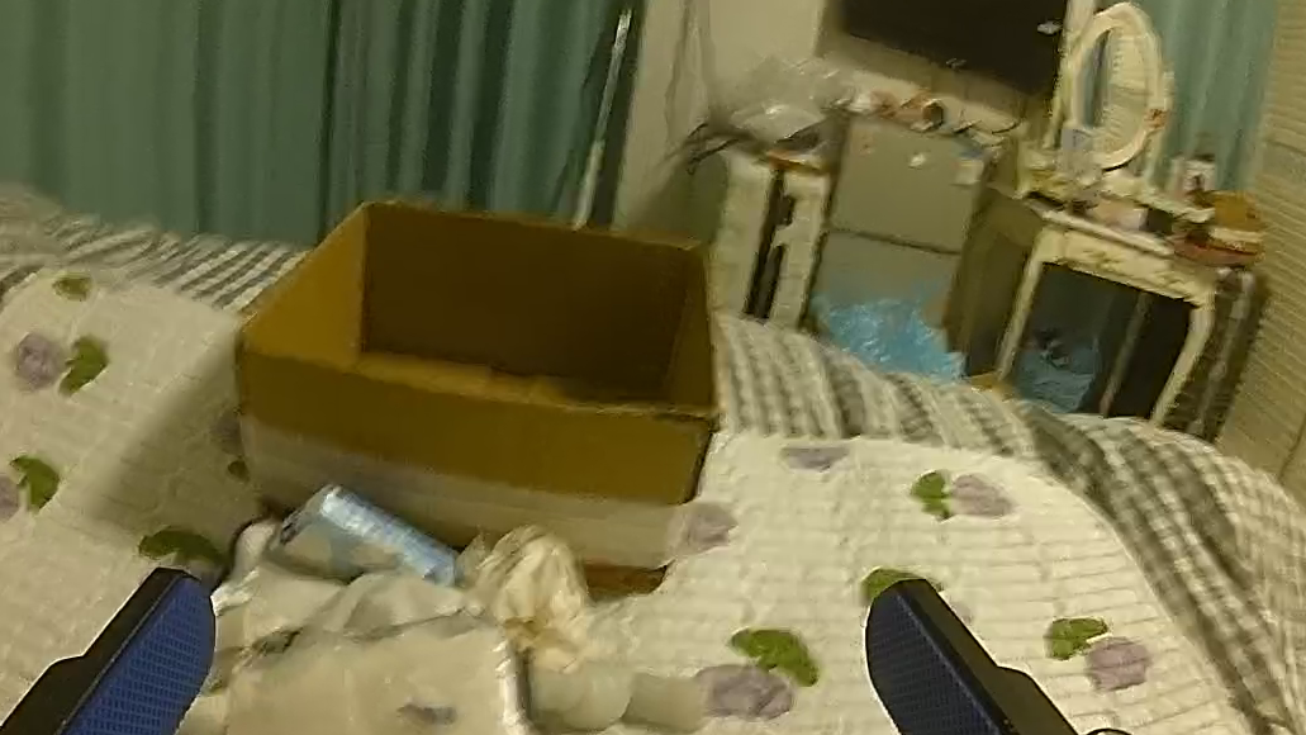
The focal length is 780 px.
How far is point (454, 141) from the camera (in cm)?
221.7
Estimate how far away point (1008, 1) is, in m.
1.79
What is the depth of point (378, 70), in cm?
212.7
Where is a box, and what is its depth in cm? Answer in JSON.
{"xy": [422, 298], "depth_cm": 49.1}
